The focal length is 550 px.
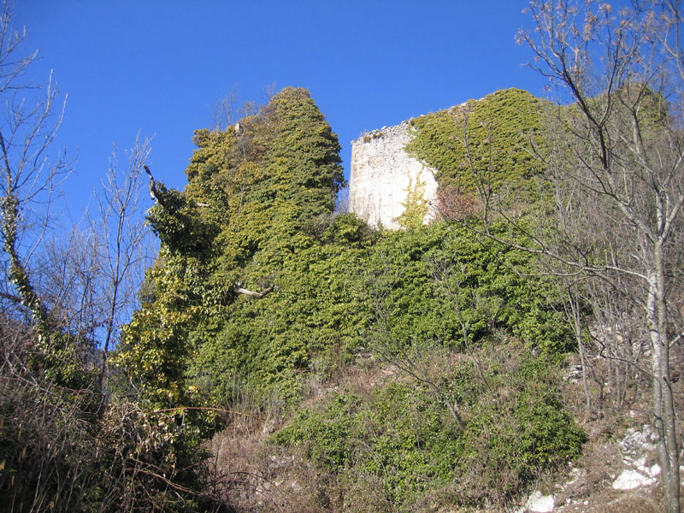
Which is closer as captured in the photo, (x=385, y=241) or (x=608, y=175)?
(x=608, y=175)

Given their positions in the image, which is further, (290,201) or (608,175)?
(290,201)

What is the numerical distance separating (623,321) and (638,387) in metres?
1.06

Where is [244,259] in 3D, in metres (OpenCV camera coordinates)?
(-2.60, 0.08, 14.52)

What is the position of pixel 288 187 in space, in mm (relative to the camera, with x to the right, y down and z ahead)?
(-1484, -1912, 15203)

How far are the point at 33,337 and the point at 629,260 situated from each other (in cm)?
812

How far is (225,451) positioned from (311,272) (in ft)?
14.8

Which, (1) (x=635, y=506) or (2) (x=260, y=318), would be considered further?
(2) (x=260, y=318)

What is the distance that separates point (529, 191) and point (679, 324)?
291 inches

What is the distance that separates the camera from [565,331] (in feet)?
30.0

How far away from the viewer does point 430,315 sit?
10680mm

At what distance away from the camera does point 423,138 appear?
16.5 metres

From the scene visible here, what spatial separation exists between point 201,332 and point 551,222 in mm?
8139

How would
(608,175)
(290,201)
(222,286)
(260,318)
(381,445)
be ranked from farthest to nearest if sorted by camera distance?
(290,201) > (260,318) > (222,286) > (381,445) > (608,175)

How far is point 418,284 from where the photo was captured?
11.3m

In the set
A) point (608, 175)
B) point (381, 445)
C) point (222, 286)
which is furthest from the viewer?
point (222, 286)

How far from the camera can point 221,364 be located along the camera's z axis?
12.1m

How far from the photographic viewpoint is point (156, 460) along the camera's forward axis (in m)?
6.48

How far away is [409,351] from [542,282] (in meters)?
2.71

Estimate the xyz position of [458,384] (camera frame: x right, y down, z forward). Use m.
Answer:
(1.92, 2.10, 9.00)

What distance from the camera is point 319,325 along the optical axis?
11797 millimetres

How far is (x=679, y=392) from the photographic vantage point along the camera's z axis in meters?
6.69

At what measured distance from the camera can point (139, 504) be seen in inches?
236
